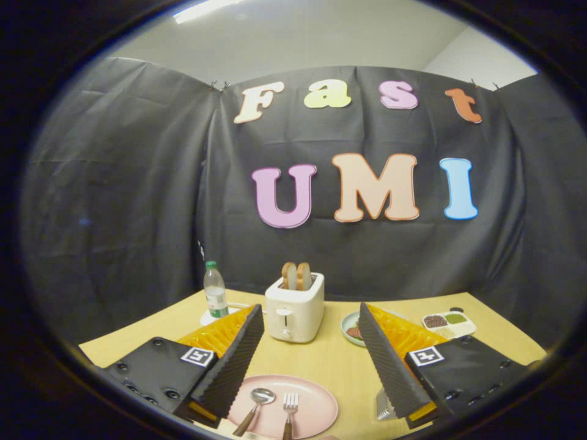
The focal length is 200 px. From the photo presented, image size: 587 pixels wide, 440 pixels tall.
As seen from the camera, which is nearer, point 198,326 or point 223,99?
point 198,326

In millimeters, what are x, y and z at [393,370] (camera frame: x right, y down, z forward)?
(42, 77, 55)

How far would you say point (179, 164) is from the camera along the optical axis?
2.881 ft

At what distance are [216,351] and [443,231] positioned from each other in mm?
833

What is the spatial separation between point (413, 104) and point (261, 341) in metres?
1.183

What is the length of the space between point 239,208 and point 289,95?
69.8 cm

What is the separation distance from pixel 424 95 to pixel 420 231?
0.760 meters

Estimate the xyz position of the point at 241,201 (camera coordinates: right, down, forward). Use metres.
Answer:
(-0.235, -0.094, 0.886)

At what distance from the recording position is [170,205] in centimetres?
85.8

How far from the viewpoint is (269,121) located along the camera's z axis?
0.859 m

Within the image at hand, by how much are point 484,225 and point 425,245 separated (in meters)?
0.306

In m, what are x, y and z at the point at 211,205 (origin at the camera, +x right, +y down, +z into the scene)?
(-0.403, -0.086, 0.921)

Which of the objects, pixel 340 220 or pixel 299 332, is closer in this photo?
pixel 299 332

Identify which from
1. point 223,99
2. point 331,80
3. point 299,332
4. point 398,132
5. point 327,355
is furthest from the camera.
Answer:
point 223,99

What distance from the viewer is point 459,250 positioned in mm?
587

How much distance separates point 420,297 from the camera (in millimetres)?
652

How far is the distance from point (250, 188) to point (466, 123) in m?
1.098

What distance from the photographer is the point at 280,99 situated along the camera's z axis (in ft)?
2.772

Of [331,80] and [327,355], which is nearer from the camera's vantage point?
[327,355]

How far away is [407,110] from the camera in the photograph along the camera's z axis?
25.81 inches

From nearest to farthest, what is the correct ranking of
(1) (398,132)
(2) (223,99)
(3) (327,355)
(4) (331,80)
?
(3) (327,355) → (1) (398,132) → (4) (331,80) → (2) (223,99)

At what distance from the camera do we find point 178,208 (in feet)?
2.904

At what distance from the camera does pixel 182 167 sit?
89.1cm
